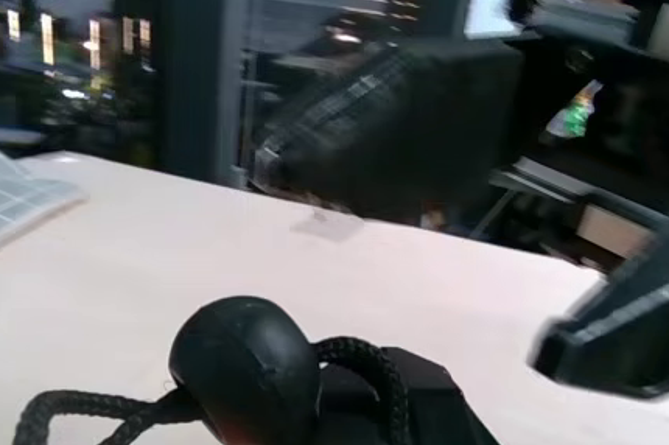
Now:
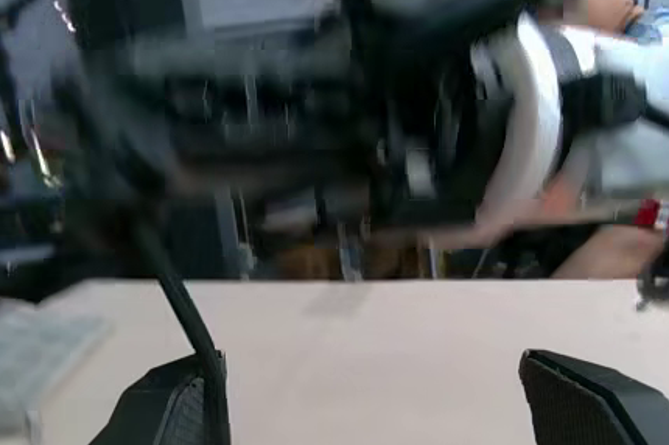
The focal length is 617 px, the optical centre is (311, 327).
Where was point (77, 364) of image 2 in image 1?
[35, 222]
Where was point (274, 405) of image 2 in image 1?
hidden
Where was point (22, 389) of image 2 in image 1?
out of view
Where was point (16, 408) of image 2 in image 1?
out of view
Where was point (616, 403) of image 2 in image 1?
on the gripper
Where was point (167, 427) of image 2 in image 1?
on the gripper
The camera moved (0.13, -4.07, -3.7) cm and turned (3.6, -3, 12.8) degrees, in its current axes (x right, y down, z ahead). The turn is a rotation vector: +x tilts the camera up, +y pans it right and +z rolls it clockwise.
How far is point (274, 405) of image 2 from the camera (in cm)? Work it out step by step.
In image 1: hidden, so can't triangulate
Depth ≈ 47.5 cm
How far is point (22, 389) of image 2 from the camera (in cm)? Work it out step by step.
In image 1: out of view, so can't triangulate
Depth ≈ 51.1 cm
